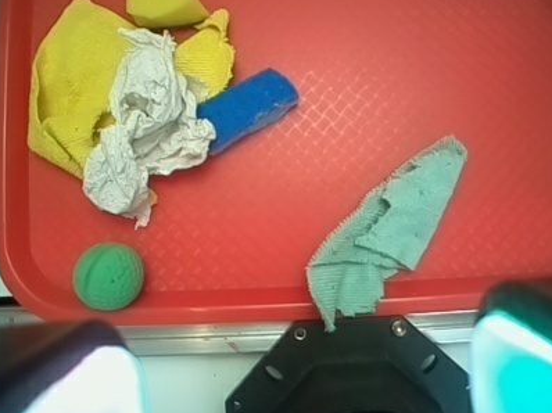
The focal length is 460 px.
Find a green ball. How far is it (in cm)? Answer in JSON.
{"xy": [107, 275], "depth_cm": 27.3}
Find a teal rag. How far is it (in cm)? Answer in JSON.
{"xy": [397, 225], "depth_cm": 28.9}
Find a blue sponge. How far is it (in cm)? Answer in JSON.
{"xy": [248, 104], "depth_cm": 29.6}
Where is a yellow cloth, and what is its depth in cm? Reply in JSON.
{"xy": [72, 78], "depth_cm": 29.5}
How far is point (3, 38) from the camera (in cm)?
29.7
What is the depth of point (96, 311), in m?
0.287
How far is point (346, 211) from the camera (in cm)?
30.6
